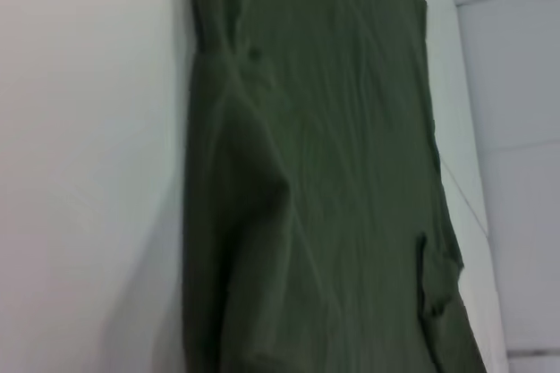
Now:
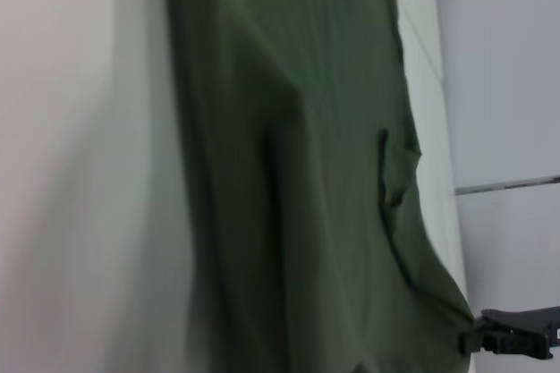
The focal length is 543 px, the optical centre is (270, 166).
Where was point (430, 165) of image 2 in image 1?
[481, 331]
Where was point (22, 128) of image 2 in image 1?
out of view
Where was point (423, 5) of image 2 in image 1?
[465, 159]
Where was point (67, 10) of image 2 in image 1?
[122, 266]
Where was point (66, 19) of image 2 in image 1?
[120, 277]
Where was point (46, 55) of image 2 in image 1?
[95, 325]
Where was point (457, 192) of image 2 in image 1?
[510, 355]
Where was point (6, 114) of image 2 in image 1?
out of view
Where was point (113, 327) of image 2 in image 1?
out of view
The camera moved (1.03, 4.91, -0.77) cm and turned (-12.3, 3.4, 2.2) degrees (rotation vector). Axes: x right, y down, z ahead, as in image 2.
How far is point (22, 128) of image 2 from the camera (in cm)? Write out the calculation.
Same point in image 1: out of view, so can't triangulate
Estimated depth: about 16.2 cm
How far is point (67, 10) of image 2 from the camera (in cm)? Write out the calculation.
Same point in image 1: (122, 266)
Lens distortion: small
Corrected for the turn = (122, 266) rotated by (12.3, -3.4, -2.2) degrees = (91, 155)
Parallax in y = 155 - 10 = 145 px
Pixels from centre = 155 - 166 = -11 px
Depth = (focal length * move down - pixels from centre * move ahead) / parallax = (543 * 4.91 - (-11) * (-0.77)) / 145 = (2666.13 - 8.47) / 145 = 2657.66 / 145 = 18.3 cm
